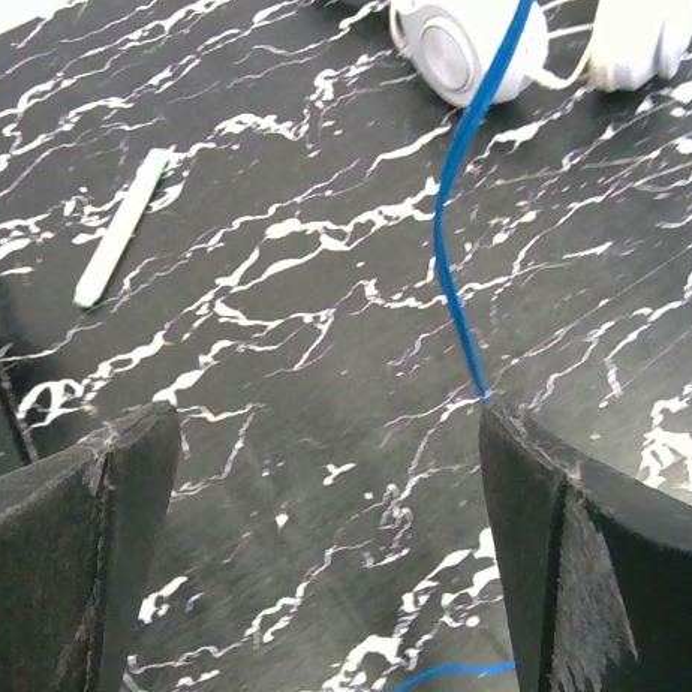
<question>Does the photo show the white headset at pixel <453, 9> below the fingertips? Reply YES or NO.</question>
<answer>NO</answer>
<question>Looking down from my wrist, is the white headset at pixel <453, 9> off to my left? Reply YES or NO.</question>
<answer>NO</answer>
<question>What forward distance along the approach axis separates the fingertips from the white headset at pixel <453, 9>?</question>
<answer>Roughly 30.3cm</answer>
